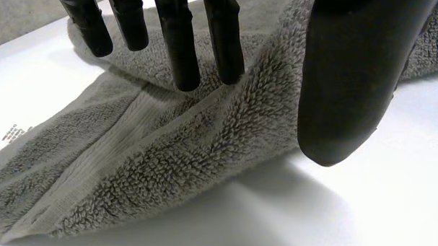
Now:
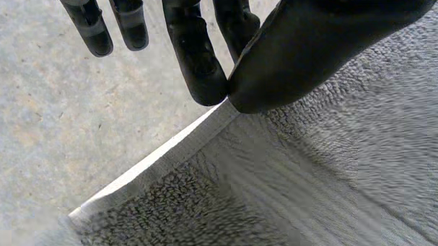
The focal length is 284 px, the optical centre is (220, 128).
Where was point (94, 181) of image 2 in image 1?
out of view
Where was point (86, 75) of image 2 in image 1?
out of view
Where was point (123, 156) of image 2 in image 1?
[27, 16]
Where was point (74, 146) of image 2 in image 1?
out of view
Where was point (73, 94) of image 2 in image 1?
out of view
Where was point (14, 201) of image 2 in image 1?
out of view
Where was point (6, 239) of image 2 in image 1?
out of view
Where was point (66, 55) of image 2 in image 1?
out of view
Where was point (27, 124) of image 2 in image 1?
out of view
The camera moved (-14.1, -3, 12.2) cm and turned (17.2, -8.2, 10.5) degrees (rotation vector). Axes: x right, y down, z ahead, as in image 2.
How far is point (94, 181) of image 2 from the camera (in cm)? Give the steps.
In image 1: out of view, so can't triangulate
Estimated depth: about 52.0 cm
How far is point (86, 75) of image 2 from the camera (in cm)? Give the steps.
In image 1: out of view, so can't triangulate
Estimated depth: about 50.1 cm
